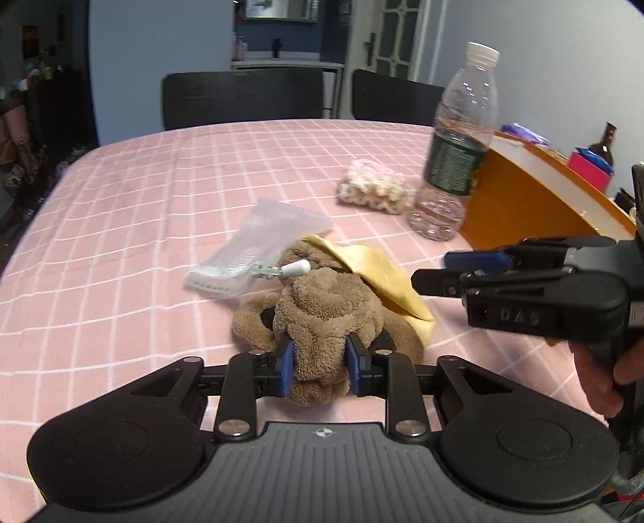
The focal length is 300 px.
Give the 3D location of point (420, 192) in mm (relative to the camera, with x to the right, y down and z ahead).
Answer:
(108, -85, 315)

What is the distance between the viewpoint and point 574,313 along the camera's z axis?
9.8cm

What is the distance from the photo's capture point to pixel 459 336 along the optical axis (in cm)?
23.2

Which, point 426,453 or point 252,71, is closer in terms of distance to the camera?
point 426,453

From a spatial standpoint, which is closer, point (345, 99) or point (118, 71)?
point (118, 71)

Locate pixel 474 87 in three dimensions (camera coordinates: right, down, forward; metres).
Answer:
(0.146, -0.175, 0.225)

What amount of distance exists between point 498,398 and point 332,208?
1.027ft

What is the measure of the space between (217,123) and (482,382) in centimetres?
72.1

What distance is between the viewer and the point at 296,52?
2.021 m

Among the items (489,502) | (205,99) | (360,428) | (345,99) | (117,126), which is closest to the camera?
(489,502)

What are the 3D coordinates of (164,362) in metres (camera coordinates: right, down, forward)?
(-0.115, 0.068, 0.189)

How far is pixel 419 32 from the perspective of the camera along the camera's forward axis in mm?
1045

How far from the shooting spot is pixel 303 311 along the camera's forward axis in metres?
0.142

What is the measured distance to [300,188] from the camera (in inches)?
15.28

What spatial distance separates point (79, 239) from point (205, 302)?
0.210 m

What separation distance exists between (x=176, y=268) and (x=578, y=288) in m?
0.304

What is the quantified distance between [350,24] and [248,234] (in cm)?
208.5

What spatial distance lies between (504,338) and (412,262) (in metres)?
0.120

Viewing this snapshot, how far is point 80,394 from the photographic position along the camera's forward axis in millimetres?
153

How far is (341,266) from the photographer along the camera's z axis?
0.179 metres

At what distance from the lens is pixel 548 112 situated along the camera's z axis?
67.8 cm

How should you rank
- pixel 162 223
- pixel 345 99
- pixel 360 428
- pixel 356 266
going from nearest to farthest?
pixel 360 428, pixel 356 266, pixel 162 223, pixel 345 99
